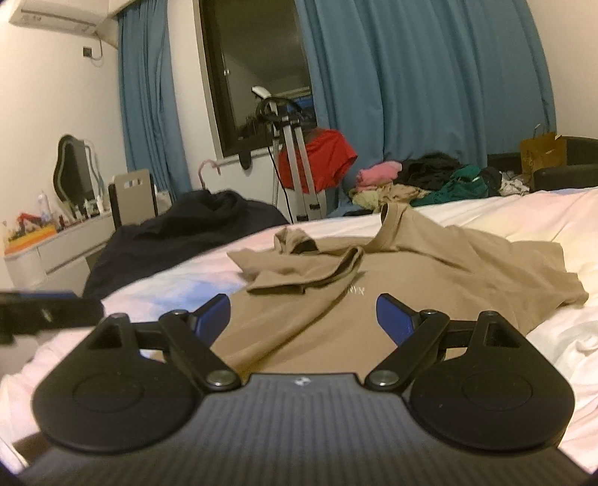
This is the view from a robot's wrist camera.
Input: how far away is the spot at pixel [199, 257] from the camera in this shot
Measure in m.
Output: 0.579 meters.
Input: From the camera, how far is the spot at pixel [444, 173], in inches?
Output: 50.4 inches.
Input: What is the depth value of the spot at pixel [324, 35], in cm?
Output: 136.1 centimeters.
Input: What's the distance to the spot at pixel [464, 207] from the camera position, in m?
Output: 0.568 meters.
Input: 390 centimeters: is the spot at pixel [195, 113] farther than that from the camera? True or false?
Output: False.
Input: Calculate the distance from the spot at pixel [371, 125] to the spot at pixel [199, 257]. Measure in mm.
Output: 1308 millimeters.
